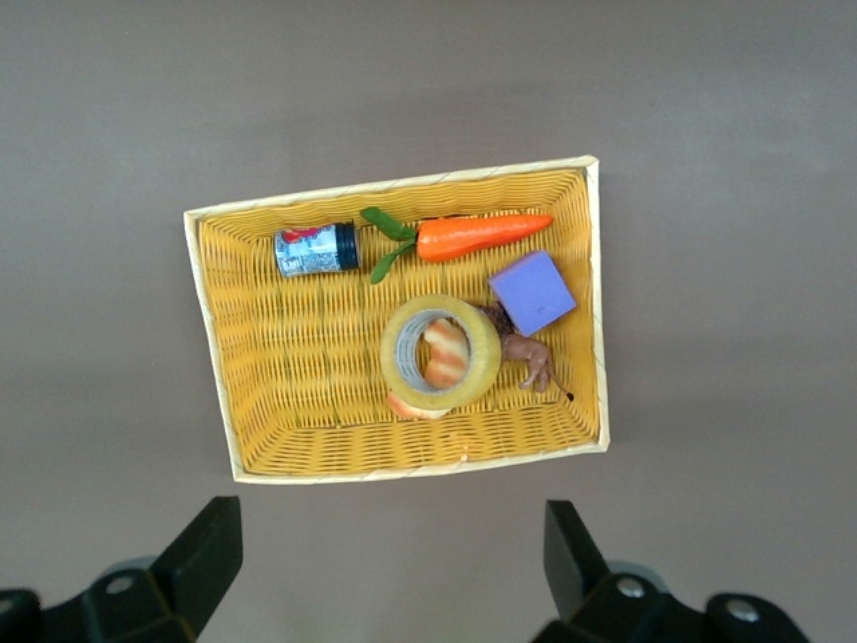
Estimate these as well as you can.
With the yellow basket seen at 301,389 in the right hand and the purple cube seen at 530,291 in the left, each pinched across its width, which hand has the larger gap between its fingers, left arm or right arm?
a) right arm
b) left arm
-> a
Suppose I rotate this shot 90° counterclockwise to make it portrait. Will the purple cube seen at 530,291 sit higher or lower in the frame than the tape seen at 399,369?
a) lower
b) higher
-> b
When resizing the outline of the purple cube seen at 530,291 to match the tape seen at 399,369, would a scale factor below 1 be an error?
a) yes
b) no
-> a
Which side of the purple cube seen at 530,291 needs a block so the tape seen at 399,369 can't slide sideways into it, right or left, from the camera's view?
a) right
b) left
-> b
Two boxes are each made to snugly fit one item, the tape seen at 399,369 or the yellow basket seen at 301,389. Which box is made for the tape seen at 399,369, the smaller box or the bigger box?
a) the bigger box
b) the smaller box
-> b
